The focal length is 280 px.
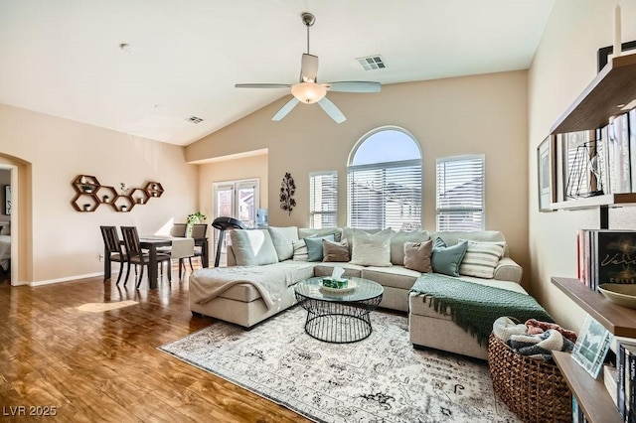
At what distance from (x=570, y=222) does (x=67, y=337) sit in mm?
4589

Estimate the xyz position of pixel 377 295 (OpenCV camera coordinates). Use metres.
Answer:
(0.55, 0.78, 2.60)

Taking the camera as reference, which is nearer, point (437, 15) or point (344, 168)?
point (437, 15)

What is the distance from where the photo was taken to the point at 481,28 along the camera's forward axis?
293 centimetres

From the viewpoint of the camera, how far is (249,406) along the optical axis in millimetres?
1771

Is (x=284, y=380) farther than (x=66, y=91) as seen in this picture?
No

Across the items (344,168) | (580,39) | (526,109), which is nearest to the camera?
(580,39)

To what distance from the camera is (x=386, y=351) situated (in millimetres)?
2455

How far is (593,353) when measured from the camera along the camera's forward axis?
1.27 meters

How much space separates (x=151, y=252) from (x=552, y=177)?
509cm

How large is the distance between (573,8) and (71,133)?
705 cm

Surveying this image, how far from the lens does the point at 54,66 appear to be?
357cm

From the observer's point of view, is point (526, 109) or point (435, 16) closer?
point (435, 16)

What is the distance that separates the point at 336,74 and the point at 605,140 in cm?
378

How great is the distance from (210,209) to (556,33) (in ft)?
23.4

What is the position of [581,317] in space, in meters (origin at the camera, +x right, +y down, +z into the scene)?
(1.84, 0.74, 1.96)

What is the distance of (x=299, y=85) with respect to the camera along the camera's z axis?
2.61m

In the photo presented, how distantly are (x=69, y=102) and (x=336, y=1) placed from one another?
4.54 m

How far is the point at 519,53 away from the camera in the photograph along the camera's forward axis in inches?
132

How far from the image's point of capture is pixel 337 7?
2793mm

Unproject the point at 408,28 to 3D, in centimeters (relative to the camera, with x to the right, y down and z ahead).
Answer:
(98, -197, 301)

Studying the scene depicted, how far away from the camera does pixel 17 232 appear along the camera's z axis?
4.75 meters

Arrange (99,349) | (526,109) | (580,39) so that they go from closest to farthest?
(580,39)
(99,349)
(526,109)
